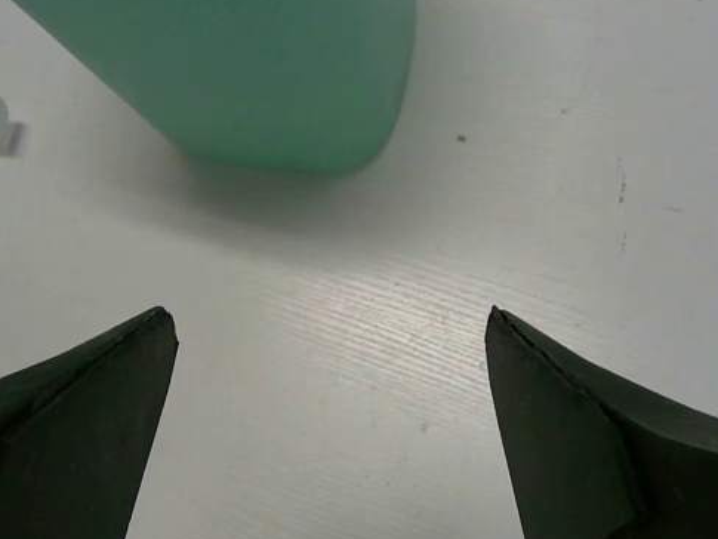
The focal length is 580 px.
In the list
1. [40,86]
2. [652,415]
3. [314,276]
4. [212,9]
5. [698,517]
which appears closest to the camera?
[698,517]

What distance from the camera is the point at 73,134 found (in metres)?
0.459

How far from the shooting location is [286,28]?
253 mm

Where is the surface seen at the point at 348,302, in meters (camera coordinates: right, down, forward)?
(-0.007, 0.022, 0.384)

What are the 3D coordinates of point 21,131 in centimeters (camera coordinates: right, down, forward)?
(-27.7, -11.4, 46.8)

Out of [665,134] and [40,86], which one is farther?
[40,86]

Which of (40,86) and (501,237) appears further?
(40,86)

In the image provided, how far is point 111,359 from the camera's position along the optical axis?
0.363 ft

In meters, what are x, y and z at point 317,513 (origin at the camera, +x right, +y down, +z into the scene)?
(-0.025, 0.146, 0.349)

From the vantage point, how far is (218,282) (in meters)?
0.402

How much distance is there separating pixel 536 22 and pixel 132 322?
0.394 m

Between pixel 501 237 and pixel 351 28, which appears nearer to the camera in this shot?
pixel 351 28

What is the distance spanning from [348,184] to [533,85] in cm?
14.9

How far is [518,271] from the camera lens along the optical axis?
0.372m

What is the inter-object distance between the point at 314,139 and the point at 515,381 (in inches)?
10.38

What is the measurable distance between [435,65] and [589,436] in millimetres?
381

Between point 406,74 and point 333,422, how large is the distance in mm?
248

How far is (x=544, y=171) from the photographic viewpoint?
389 millimetres

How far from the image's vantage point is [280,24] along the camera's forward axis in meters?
0.248

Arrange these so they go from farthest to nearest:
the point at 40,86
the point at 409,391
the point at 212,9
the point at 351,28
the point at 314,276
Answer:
the point at 40,86 > the point at 314,276 > the point at 409,391 > the point at 351,28 > the point at 212,9

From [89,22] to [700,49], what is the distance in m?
0.387

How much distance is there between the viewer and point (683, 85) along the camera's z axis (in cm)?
39.1

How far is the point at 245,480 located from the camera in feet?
1.185
